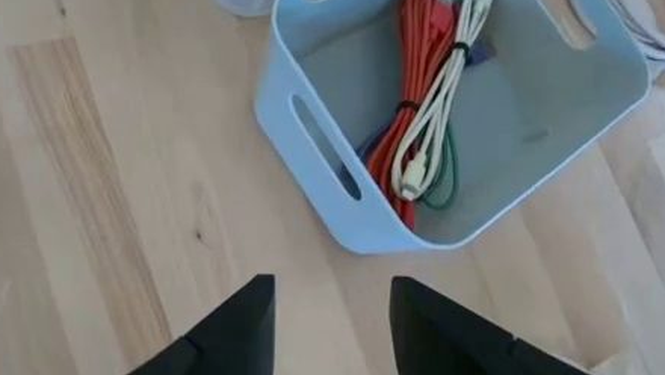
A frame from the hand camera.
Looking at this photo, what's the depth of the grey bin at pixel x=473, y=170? 32.7cm
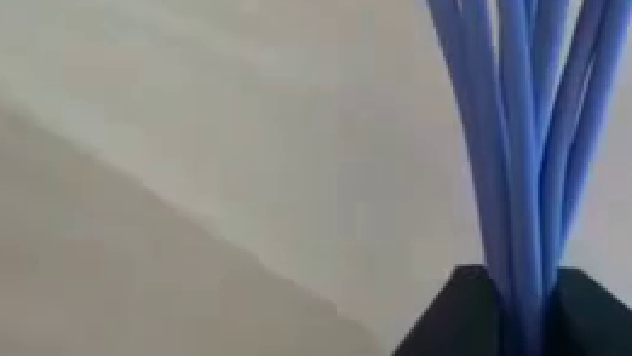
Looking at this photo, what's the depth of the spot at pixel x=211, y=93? 18.9cm
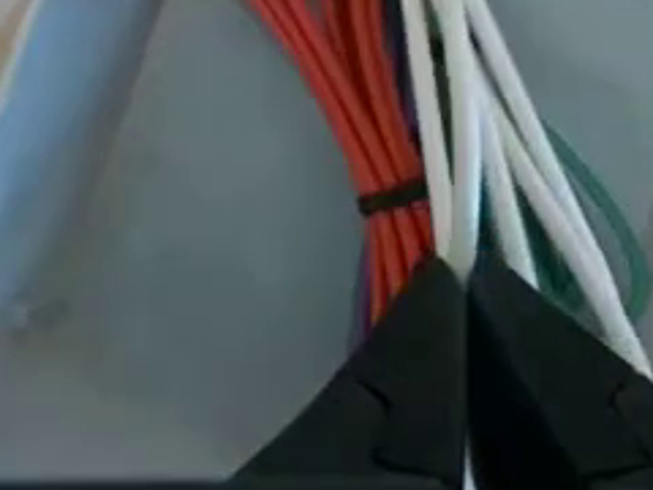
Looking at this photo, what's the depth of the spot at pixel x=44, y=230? 19.7cm
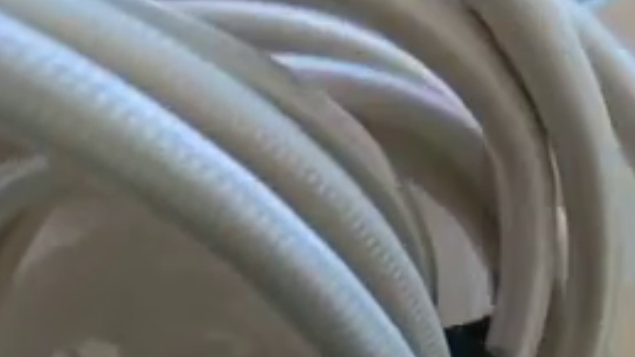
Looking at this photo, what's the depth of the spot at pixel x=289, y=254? 6.2cm
